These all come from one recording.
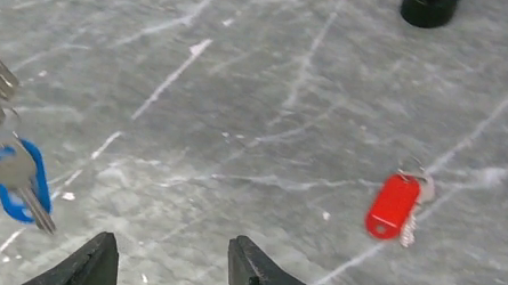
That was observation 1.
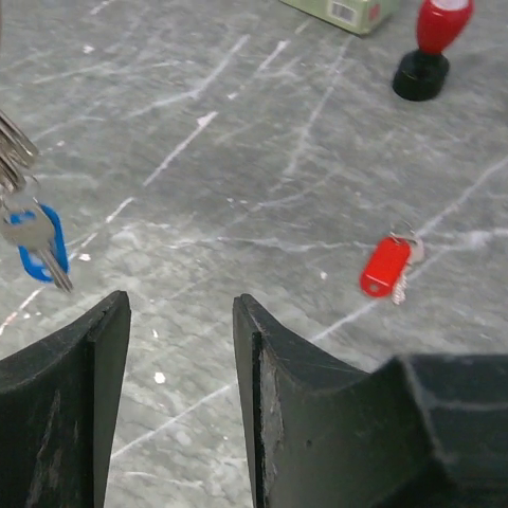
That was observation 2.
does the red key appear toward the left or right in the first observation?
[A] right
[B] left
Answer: [A] right
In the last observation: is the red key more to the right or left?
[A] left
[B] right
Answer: [B] right
